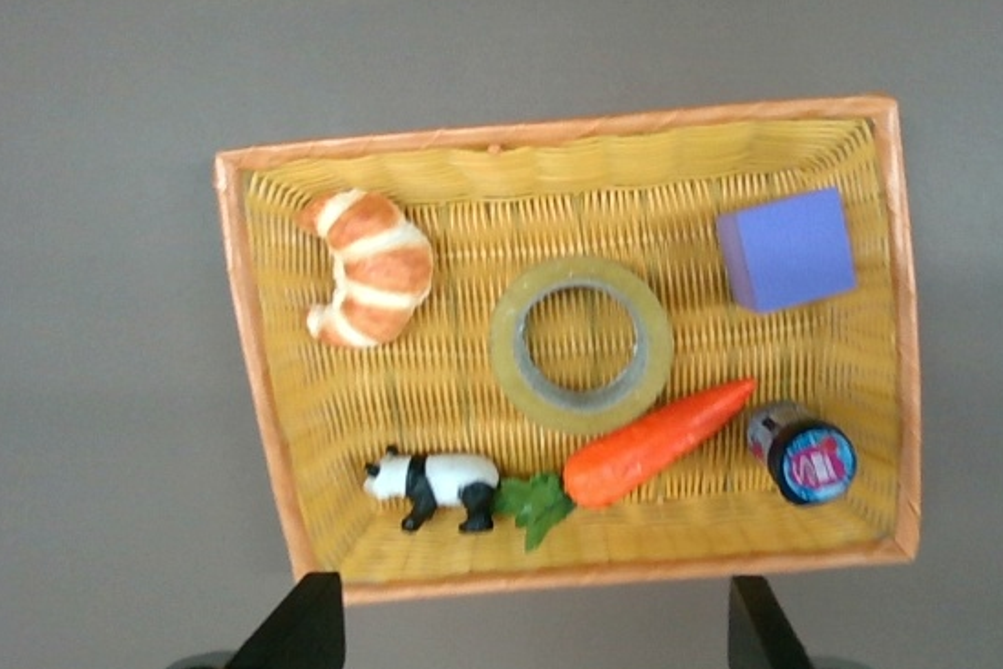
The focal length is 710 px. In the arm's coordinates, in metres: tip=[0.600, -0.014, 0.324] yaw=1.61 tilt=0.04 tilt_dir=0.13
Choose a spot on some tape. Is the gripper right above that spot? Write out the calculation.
Tape: pixel (600, 410)
Where the gripper would land: (562, 387)
Error right in the picture: about 0.025 m
Error up in the picture: about -0.011 m
Picture right, in the arm's axes = (cos(yaw), sin(yaw)) = (cos(1.61), sin(1.61)) = (-0.039, 0.999)
Picture up, in the arm's axes = (-sin(yaw), cos(yaw)) = (-0.999, -0.039)
Move = error right * picture right + error up * picture up = 0.025 * (-0.039, 0.999) + (-0.011) * (-0.999, -0.039) = (0.010, 0.025) m
Target = tip + move = (0.600, -0.014) + (0.010, 0.025) = (0.610, 0.011) m
Distance to move = sqrt(0.010^2 + 0.025^2) = 0.027 m
Lined up (within 0.02 m)? 0.027 >= 0.02, so no
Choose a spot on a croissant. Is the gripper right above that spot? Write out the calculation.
Croissant: pixel (380, 253)
Where the gripper would land: (562, 387)
Error right in the picture: about -0.105 m
Error up in the picture: about 0.090 m
Picture right, in the arm's axes = (cos(yaw), sin(yaw)) = (cos(1.61), sin(1.61)) = (-0.039, 0.999)
Picture up, in the arm's axes = (-sin(yaw), cos(yaw)) = (-0.999, -0.039)
Move = error right * picture right + error up * picture up = -0.105 * (-0.039, 0.999) + 0.090 * (-0.999, -0.039) = (-0.086, -0.108) m
Target = tip + move = (0.600, -0.014) + (-0.086, -0.108) = (0.514, -0.122) m
Distance to move = sqrt((-0.086)^2 + (-0.108)^2) = 0.138 m
Lined up (within 0.02 m)? 0.138 >= 0.02, so no
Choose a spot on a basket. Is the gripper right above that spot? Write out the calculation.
Basket: pixel (633, 189)
Where the gripper would land: (562, 387)
Error right in the picture: about 0.049 m
Error up in the picture: about 0.129 m
Picture right, in the arm's axes = (cos(yaw), sin(yaw)) = (cos(1.61), sin(1.61)) = (-0.039, 0.999)
Picture up, in the arm's axes = (-sin(yaw), cos(yaw)) = (-0.999, -0.039)
Move = error right * picture right + error up * picture up = 0.049 * (-0.039, 0.999) + 0.129 * (-0.999, -0.039) = (-0.131, 0.044) m
Target = tip + move = (0.600, -0.014) + (-0.131, 0.044) = (0.469, 0.030) m
Distance to move = sqrt((-0.131)^2 + 0.044^2) = 0.138 m
Lined up (within 0.02 m)? 0.138 >= 0.02, so no
